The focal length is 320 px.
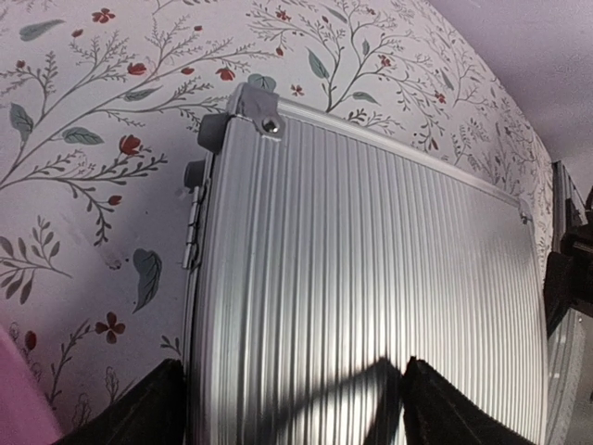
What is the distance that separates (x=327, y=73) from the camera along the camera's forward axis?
0.728 feet

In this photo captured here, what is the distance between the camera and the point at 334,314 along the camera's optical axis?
9.6cm

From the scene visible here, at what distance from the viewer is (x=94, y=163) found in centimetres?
13.0

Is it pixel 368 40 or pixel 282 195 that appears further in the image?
pixel 368 40

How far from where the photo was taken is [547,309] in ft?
0.55

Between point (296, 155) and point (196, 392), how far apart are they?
0.08 meters

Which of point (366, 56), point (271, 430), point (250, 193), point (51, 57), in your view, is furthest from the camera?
point (366, 56)

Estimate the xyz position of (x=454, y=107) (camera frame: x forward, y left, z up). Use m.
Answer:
(0.301, -0.176, 0.122)

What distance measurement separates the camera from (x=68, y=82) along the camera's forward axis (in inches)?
5.27

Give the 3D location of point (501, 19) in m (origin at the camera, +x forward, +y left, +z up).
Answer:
(0.398, -0.368, 0.351)

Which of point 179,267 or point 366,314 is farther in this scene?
point 179,267

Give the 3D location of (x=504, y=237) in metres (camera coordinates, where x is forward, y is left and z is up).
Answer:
(0.154, -0.121, -0.011)

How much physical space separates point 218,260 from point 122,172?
8.4cm

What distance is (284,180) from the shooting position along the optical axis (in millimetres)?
106

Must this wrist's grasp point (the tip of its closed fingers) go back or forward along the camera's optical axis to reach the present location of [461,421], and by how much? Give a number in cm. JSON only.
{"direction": "back", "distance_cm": 3.8}

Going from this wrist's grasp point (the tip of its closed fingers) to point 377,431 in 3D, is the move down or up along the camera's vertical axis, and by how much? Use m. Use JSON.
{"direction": "down", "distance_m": 0.018}

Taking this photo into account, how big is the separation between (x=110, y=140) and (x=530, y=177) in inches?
18.64

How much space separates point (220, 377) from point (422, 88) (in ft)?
1.01

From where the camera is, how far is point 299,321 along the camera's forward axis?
0.09 meters

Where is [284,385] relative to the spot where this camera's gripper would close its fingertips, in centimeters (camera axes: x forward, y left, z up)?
(-1.3, 0.3, 0.5)

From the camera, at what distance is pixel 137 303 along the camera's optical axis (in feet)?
0.40

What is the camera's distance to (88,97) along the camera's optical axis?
0.14 metres

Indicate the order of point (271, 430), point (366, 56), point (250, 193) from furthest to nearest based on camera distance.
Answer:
point (366, 56)
point (250, 193)
point (271, 430)

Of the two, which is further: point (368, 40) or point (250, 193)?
point (368, 40)

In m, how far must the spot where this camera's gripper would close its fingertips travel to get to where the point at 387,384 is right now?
0.03

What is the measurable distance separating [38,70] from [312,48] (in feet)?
0.64

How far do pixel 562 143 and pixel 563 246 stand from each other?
466 mm
